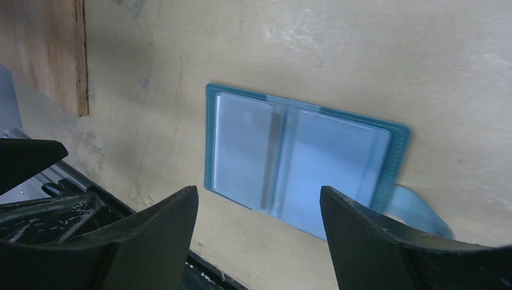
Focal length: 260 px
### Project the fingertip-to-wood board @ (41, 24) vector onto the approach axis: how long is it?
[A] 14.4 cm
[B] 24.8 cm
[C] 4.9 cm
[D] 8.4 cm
[B]

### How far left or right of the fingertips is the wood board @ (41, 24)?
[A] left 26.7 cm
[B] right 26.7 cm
[A]

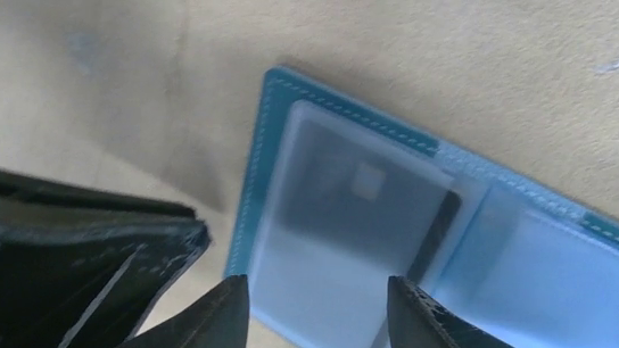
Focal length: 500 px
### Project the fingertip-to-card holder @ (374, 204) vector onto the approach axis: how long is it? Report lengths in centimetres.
2.5 cm

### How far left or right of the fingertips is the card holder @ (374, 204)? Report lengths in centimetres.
right 1.9 cm

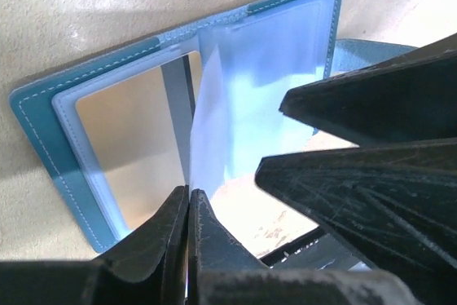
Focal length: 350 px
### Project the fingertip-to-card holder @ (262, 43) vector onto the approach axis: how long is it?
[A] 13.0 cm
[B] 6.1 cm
[B]

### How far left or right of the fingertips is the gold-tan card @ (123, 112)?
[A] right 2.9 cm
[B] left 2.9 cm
[B]

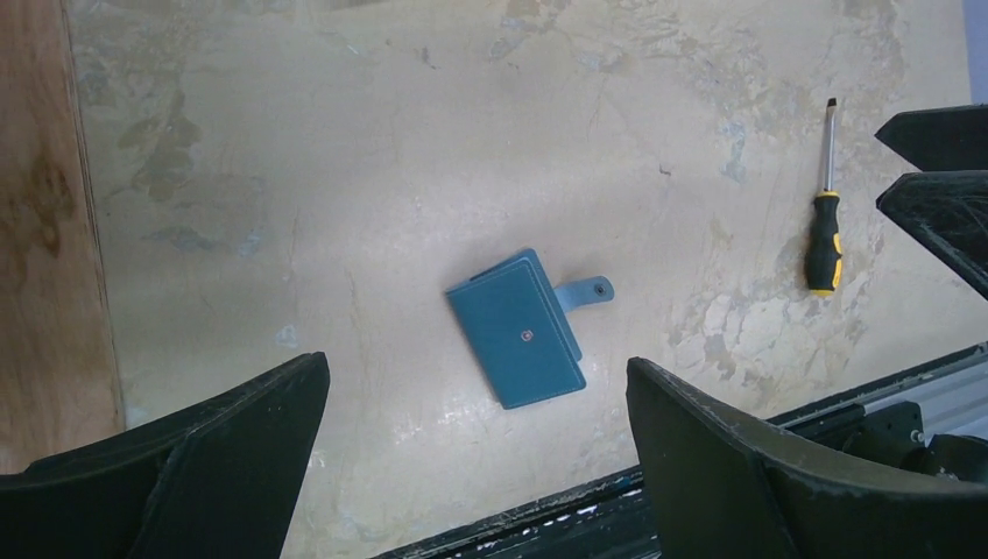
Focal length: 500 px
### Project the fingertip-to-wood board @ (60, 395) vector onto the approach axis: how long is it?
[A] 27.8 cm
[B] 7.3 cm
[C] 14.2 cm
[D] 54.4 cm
[B]

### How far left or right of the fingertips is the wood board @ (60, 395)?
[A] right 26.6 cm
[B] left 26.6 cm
[B]

